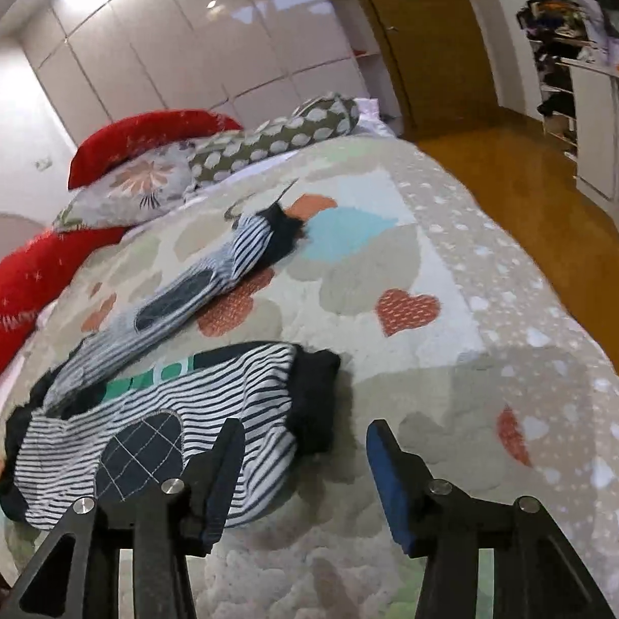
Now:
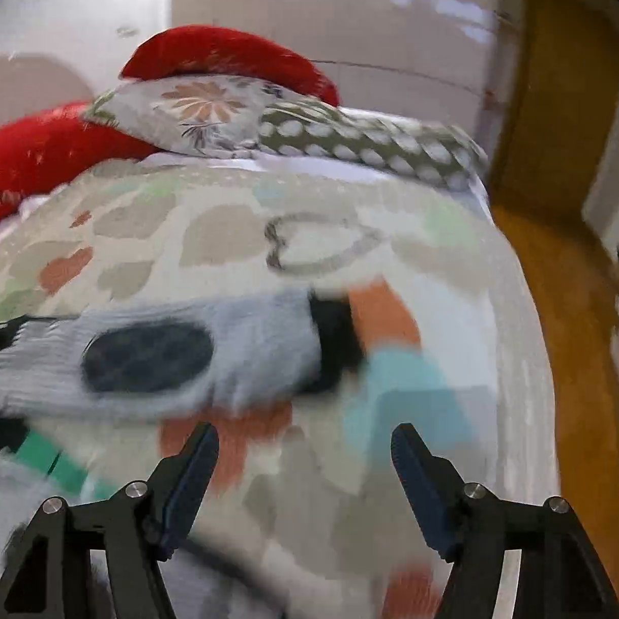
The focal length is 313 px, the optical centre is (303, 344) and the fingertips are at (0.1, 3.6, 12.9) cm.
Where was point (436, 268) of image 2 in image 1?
[340, 173]
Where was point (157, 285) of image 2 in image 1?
[170, 275]
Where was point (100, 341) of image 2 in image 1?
[144, 310]
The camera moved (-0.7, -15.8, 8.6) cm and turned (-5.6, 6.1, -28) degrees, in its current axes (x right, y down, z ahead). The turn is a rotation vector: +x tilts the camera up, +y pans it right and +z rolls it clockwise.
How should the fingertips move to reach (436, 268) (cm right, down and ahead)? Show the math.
In image 1: (340, 173)
Lens distortion: too large to triangulate
Depth ~ 28.8 cm
Right of the camera ~ 13.4 cm
Down from the camera ~ -7.6 cm
Offset = (right, down, depth) - fingertips = (13.4, -7.6, 28.8) - (0.1, 3.6, 12.9) = (13.3, -11.2, 15.9) cm
Would the fingertips close on that exact spot? no
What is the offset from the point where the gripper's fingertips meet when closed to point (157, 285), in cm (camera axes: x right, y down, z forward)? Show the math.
In image 1: (170, 275)
Lens distortion: too large to triangulate
Depth ~ 27.6 cm
Right of the camera ~ -14.1 cm
Down from the camera ~ -5.7 cm
Offset = (right, down, depth) - fingertips = (-14.1, -5.7, 27.6) - (0.1, 3.6, 12.9) = (-14.2, -9.3, 14.7) cm
Would the fingertips close on that exact spot? no
